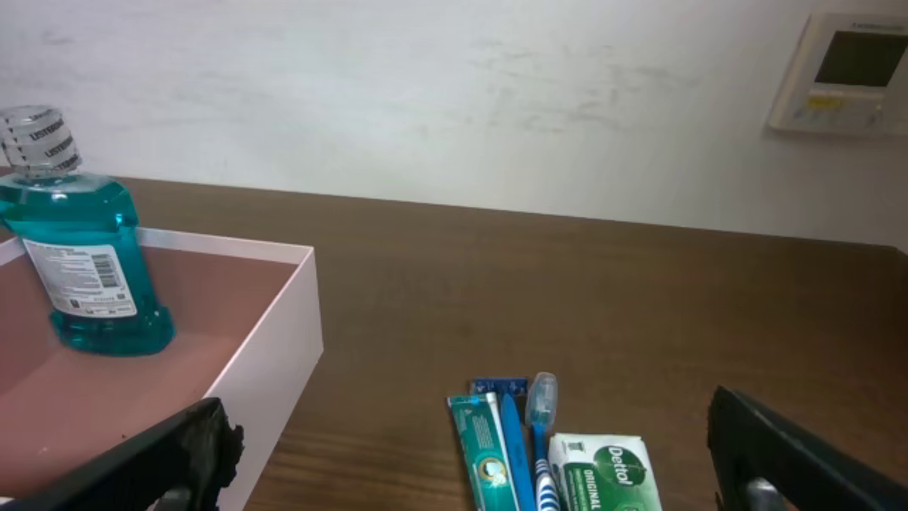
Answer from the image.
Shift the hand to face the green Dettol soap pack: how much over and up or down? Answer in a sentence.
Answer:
Getting the TCP in line with the green Dettol soap pack takes 0.08 m to the right and 0.14 m down.
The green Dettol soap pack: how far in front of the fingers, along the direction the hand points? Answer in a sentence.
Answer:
Moving straight along its axis, the tool tip reaches the level of the green Dettol soap pack after 0.11 m.
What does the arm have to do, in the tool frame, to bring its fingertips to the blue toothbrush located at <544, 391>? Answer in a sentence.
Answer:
The hand-frame displacement from the fingertips to the blue toothbrush located at <544, 391> is 0.06 m to the right, 0.14 m down and 0.17 m forward.
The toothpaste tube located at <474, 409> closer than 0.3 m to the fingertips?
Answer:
yes
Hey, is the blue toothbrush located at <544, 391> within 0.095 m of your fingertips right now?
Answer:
no
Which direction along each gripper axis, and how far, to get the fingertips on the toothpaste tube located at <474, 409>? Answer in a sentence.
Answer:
The hand-frame displacement from the fingertips to the toothpaste tube located at <474, 409> is 0.02 m to the right, 0.15 m down and 0.16 m forward.
